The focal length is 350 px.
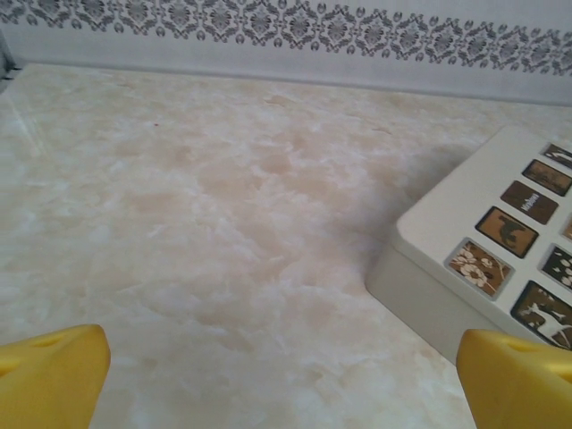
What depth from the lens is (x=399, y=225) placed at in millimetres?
263

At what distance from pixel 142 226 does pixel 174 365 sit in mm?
139

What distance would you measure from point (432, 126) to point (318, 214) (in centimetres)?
27.0

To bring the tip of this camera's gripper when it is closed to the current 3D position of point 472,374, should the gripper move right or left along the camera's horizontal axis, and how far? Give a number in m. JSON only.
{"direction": "right", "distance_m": 0.048}

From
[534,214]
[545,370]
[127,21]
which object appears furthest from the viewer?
[127,21]

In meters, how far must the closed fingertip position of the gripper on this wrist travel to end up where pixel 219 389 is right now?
0.184

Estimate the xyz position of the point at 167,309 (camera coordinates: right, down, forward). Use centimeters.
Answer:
(-9.1, 7.5, 28.4)

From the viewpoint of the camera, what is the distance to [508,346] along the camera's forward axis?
7.9cm

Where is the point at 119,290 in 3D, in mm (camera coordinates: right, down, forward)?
(-133, 60, 290)

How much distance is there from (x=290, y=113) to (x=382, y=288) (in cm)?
29.6

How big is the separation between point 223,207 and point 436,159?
11.57 inches

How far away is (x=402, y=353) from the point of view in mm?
283

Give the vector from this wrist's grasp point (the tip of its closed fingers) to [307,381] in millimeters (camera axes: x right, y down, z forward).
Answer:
(20, 87, 166)

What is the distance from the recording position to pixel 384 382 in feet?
0.871

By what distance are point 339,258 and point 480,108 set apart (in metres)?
0.427

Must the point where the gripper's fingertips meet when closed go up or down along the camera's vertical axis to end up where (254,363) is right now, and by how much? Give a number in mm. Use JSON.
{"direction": "down", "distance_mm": 76}

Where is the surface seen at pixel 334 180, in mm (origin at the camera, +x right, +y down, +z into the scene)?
(64, -44, 414)

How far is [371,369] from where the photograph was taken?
271 millimetres

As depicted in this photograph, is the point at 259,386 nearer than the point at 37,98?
Yes

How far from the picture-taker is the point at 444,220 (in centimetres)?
26.9

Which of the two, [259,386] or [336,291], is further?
[336,291]

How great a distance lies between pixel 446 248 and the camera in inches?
9.83

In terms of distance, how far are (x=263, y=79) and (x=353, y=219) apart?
0.324 m

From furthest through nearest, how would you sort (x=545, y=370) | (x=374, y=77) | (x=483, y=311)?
(x=374, y=77) → (x=483, y=311) → (x=545, y=370)

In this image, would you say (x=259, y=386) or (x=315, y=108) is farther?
(x=315, y=108)

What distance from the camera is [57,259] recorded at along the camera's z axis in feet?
0.991

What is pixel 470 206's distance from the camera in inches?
11.15
